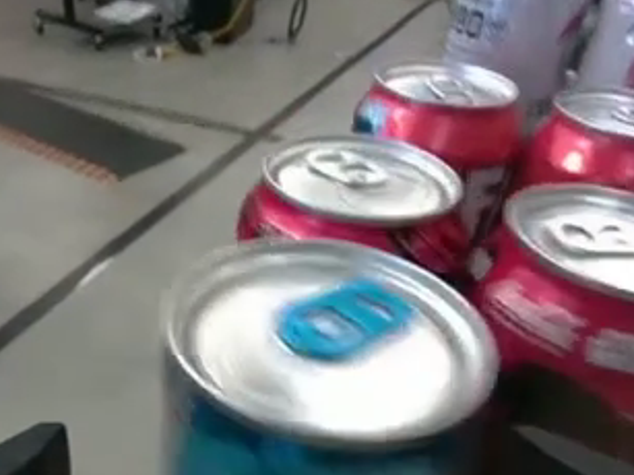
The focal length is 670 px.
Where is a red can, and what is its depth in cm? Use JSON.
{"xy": [438, 104], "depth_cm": 23.7}
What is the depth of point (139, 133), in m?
2.94
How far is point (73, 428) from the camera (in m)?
1.56
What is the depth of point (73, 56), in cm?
371.4
